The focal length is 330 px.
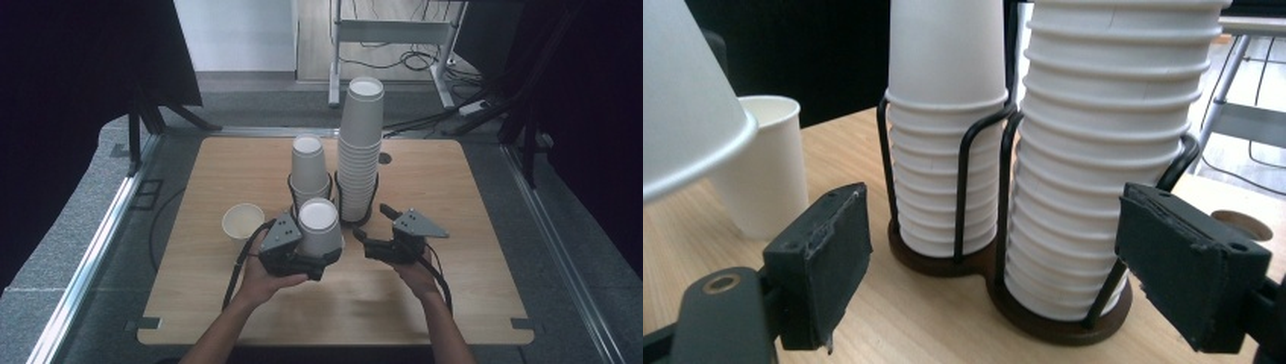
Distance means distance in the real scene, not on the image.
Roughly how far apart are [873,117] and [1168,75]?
1.598ft

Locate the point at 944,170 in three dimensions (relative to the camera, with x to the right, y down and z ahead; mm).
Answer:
(-13, -7, 222)

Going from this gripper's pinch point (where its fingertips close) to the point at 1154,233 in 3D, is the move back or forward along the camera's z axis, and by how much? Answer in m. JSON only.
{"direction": "back", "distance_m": 0.033}

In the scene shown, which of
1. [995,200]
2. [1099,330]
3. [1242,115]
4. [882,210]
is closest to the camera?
[1099,330]

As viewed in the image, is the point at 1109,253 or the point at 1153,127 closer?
the point at 1153,127

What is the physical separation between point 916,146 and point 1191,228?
17.2 cm

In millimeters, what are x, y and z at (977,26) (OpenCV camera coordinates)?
(8, -92, 195)

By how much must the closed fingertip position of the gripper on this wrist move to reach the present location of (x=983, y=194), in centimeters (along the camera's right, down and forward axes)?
(0.6, 0.3, 13.1)

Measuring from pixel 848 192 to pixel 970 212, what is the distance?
0.525 ft

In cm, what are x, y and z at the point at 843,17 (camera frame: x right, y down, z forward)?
(-42.0, -57.5, 114.9)

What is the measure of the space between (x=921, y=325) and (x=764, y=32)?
3.687 feet

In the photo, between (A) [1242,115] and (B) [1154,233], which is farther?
(A) [1242,115]

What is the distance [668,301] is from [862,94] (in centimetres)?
114.7

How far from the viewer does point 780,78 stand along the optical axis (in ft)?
3.560

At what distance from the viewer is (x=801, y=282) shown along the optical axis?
0.209 ft

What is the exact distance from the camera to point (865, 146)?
1.518 ft

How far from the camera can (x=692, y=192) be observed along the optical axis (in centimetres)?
36.1

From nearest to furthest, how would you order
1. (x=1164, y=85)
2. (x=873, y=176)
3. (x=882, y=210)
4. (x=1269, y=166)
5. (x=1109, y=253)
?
(x=1164, y=85) → (x=1109, y=253) → (x=882, y=210) → (x=873, y=176) → (x=1269, y=166)

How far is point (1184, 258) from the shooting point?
0.230 ft

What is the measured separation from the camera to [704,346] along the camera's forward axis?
4.7cm

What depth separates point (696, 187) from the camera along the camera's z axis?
0.369m

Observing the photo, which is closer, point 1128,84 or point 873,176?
point 1128,84

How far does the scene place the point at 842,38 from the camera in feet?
3.845

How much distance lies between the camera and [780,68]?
42.35 inches

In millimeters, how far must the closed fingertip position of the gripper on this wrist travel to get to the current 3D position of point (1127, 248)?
44

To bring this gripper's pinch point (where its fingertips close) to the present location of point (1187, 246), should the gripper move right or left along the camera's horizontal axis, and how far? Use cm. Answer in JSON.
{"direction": "right", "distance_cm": 3.8}

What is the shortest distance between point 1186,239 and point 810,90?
4.215 ft
